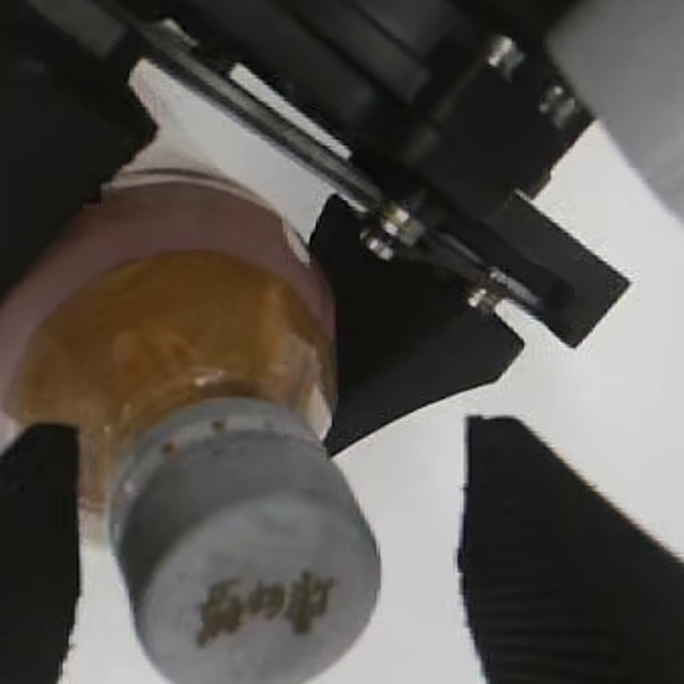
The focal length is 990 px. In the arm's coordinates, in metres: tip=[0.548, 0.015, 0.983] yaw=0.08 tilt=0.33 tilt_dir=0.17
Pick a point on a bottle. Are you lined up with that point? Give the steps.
Bottle: pixel (168, 330)
Spot straight below the gripper: (278, 501)
Error right in the picture ≈ -0.006 m
Error up in the picture ≈ 0.012 m
Picture right, in the arm's axes = (cos(yaw), sin(yaw)) = (cos(0.08), sin(0.08)) = (0.997, 0.080)
Picture up, in the arm's axes = (-sin(yaw), cos(yaw)) = (-0.080, 0.997)
Move = error right × picture right + error up × picture up = -0.006 × (0.997, 0.080) + 0.012 × (-0.080, 0.997) = (-0.007, 0.011) m
Target = tip + move = (0.548, 0.015) + (-0.007, 0.011) = (0.541, 0.026) m
Distance to move = √((-0.007)² + 0.011²) = 0.013 m
Lined up (within 0.02 m)? 0.013 < 0.02, so yes
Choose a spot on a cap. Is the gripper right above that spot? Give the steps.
Cap: pixel (245, 547)
Spot straight below the gripper: (278, 501)
Error right in the picture ≈ -0.008 m
Error up in the picture ≈ 0.003 m
Picture right, in the arm's axes = (cos(yaw), sin(yaw)) = (cos(0.08), sin(0.08)) = (0.997, 0.080)
Picture up, in the arm's axes = (-sin(yaw), cos(yaw)) = (-0.080, 0.997)
Move = error right × picture right + error up × picture up = -0.008 × (0.997, 0.080) + 0.003 × (-0.080, 0.997) = (-0.008, 0.002) m
Target = tip + move = (0.548, 0.015) + (-0.008, 0.002) = (0.540, 0.017) m
Distance to move = √((-0.008)² + 0.002²) = 0.008 m
Lined up (within 0.02 m)? 0.008 < 0.02, so yes
